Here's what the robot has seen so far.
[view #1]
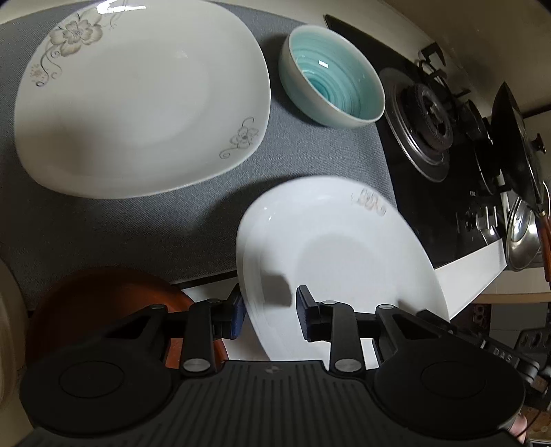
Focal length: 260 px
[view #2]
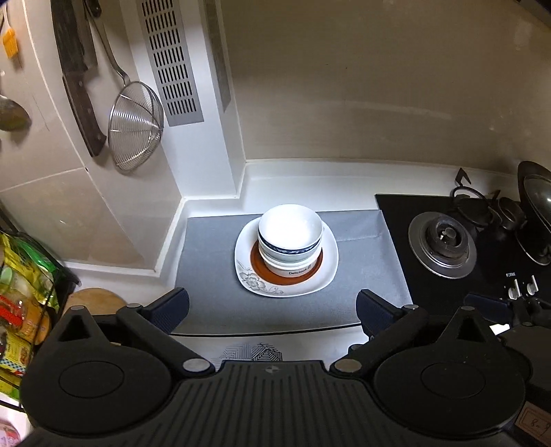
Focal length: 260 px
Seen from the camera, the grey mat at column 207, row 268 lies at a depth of 0.539 metres.
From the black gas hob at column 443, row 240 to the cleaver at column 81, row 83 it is 0.737 metres.
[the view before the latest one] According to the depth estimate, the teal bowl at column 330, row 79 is 0.250 metres from the camera.
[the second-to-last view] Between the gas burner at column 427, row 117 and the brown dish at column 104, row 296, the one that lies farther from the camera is the gas burner.
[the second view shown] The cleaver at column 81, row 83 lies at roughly 0.220 metres from the camera.
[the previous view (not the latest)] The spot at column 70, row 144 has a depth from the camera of 0.124 metres.
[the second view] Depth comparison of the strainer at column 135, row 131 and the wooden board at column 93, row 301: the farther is the wooden board.
